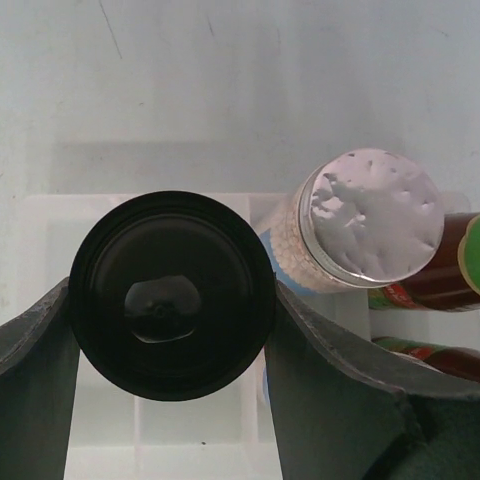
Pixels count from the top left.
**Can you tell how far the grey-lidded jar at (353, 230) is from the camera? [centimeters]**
17.3 cm or so.

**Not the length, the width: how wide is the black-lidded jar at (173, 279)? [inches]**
The black-lidded jar at (173, 279): about 2.3 in.

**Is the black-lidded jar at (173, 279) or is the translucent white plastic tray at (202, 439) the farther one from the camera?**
That's the translucent white plastic tray.

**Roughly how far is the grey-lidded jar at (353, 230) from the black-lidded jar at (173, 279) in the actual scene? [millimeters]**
The distance is about 89 mm.

